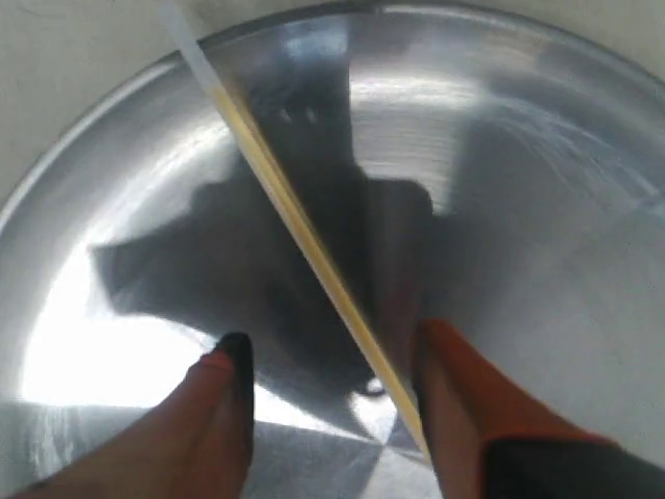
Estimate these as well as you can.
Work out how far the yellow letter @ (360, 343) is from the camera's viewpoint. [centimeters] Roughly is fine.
no yellow letter in view
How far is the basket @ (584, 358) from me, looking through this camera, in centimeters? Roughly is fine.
no basket in view
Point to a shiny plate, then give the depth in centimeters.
(520, 156), 15 centimetres
